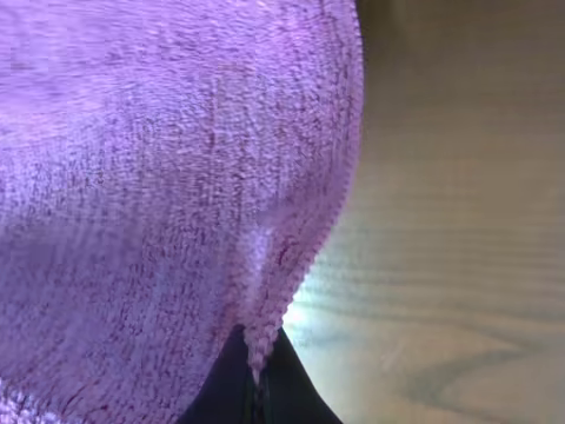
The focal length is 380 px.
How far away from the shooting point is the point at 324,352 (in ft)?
0.661

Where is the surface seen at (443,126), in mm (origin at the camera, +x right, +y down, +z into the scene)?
(60, -32, 149)

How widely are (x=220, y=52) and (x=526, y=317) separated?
0.176 m

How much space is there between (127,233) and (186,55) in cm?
8.5

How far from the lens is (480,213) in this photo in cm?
16.2

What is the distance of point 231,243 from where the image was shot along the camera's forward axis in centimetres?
16.5

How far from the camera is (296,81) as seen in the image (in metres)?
0.149

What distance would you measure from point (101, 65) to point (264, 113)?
7.3cm

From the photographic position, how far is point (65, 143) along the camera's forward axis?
6.68 inches

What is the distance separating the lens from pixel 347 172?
159 mm

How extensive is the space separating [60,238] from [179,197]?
68mm

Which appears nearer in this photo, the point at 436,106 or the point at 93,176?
the point at 436,106

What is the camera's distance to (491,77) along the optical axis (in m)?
0.140

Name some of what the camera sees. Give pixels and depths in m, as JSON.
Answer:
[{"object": "cloth", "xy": [104, 177], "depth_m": 0.172}, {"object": "wooden table", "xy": [491, 212], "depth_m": 0.161}]

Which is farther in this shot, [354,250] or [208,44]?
[354,250]

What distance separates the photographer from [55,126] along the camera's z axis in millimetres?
168

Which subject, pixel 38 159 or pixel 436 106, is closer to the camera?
pixel 436 106

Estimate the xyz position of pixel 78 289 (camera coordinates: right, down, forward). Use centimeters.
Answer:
(-10.0, 3.8, 17.8)
